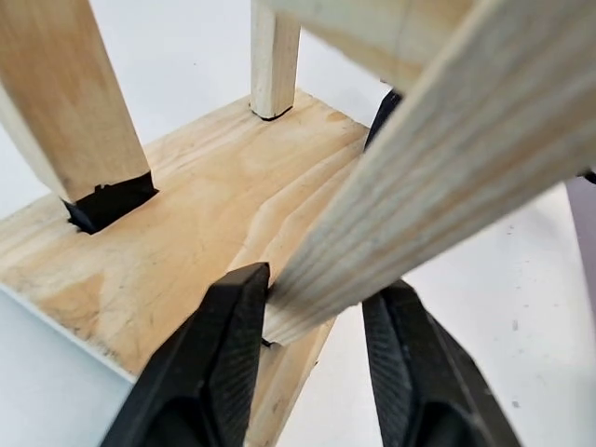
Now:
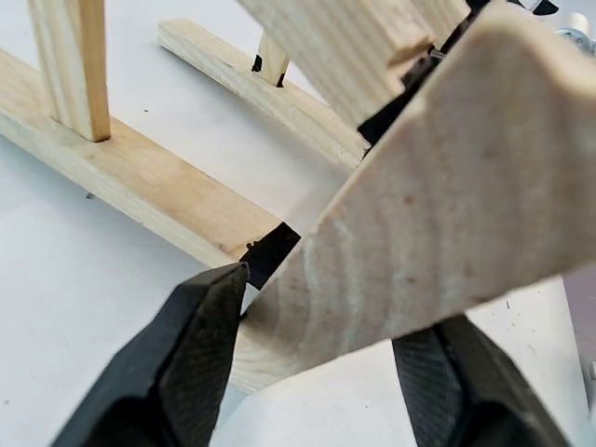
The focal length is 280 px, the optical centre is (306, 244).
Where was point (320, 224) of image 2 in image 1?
moved
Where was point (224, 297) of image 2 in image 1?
on the gripper
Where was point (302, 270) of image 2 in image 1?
moved
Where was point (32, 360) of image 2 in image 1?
out of view
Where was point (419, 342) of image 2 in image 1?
on the gripper
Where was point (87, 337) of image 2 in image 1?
out of view
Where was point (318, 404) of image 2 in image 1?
out of view
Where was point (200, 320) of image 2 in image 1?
on the gripper
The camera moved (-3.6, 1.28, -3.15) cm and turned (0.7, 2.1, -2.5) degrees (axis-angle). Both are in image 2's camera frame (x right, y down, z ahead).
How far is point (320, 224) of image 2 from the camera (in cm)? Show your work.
In image 1: it moved, so can't triangulate
Depth ≈ 6.3 cm
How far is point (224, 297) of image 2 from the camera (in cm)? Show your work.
In image 1: it moves with the camera, so can't triangulate
Depth ≈ 7.3 cm
